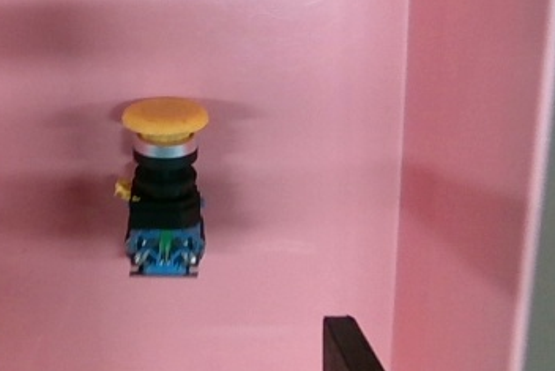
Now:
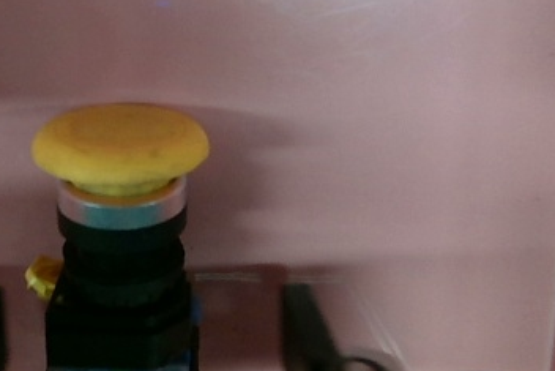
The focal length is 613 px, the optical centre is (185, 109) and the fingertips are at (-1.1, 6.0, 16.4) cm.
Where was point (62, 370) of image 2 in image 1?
[136, 231]
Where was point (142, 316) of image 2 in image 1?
[177, 202]
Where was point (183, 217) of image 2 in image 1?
[196, 152]
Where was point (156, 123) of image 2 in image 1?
[183, 106]
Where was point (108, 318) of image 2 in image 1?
[160, 201]
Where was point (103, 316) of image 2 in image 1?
[158, 200]
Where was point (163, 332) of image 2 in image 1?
[187, 210]
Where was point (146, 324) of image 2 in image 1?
[179, 206]
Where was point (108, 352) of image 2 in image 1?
[159, 221]
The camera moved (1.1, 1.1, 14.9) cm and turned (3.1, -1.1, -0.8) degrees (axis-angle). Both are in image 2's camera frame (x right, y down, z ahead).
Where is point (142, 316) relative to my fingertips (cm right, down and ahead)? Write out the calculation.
Same point in image 1: (177, 202)
Lens distortion: small
With the camera's turn undone = (177, 202) rotated by (-3.1, 1.1, 0.8) degrees = (187, 236)
Parallax in y = 236 - 316 = -80 px
Pixels from centre = 236 - 109 = 127 px
Depth = (focal length · move down - pixels from centre · move ahead) / parallax = (613 · 1.1 - 127 · 14.9) / (-80) = (674.3 - 1892.3) / (-80) = -1218 / (-80) = 15.2 cm
Right of the camera = (x - centre x) · depth / focal length = (142 - 185) · 15.2 / 613 = -1.1 cm
Down from the camera = (y - centre y) · depth / focal length = (316 - 109) · 15.2 / 613 = 5.1 cm
From the fingertips = (right, down, depth) - fingertips = (-1.1, 5.1, 15.2) - (-1.1, 6.0, 16.4) = (0.0, -0.9, -1.2) cm
If I closed now, would that point be between the fingertips? yes
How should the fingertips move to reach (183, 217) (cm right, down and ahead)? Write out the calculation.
Same point in image 1: (196, 152)
Lens distortion: small
With the camera's turn undone = (196, 152) rotated by (-3.1, 1.1, 0.8) degrees = (207, 186)
Parallax in y = 186 - 217 = -31 px
Pixels from centre = 186 - 109 = 77 px
Depth = (focal length · move down - pixels from centre · move ahead) / parallax = (613 · 1.1 - 77 · 14.9) / (-31) = (674.3 - 1147.3) / (-31) = -473 / (-31) = 15.3 cm
Right of the camera = (x - centre x) · depth / focal length = (183 - 185) · 15.3 / 613 = 0.0 cm
Down from the camera = (y - centre y) · depth / focal length = (217 - 109) · 15.3 / 613 = 2.7 cm
From the fingertips = (right, down, depth) - fingertips = (0.0, 2.7, 15.3) - (-1.1, 6.0, 16.4) = (1.1, -3.3, -1.1) cm
If I closed now, would that point be between the fingertips? no
